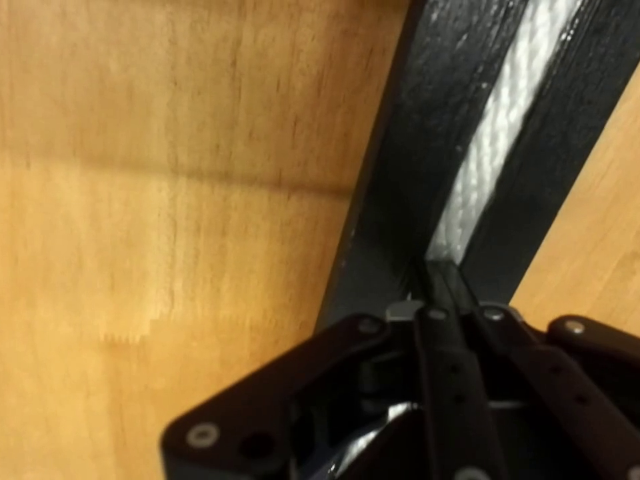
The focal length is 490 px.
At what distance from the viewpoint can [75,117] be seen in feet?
0.612

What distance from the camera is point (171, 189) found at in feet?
0.673

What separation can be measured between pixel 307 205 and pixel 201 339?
92 millimetres

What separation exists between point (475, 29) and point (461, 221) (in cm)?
5.8

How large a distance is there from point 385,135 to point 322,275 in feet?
0.351

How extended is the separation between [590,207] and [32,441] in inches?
12.48

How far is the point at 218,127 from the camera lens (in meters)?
0.193

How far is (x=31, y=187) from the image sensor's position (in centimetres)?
20.0

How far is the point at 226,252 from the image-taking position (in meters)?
0.223

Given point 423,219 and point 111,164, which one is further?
point 111,164

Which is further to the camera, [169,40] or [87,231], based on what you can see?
[87,231]

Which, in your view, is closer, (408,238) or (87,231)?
(408,238)

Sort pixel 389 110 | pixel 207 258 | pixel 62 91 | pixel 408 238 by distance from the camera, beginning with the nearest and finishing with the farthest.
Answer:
pixel 389 110, pixel 408 238, pixel 62 91, pixel 207 258

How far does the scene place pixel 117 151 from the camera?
0.195 meters

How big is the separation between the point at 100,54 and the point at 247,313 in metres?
0.128

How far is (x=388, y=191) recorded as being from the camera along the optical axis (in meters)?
0.149

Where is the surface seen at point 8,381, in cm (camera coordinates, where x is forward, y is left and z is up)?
(25.3, 15.4, -7.0)

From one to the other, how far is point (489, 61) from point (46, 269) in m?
0.197

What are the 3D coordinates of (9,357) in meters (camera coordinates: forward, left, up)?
(0.245, 0.149, -0.057)

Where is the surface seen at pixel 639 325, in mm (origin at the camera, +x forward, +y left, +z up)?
(273, -185, -50)

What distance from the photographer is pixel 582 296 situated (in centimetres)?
25.7

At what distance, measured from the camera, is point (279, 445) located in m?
0.086

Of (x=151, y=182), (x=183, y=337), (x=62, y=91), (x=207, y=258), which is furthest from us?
(x=183, y=337)
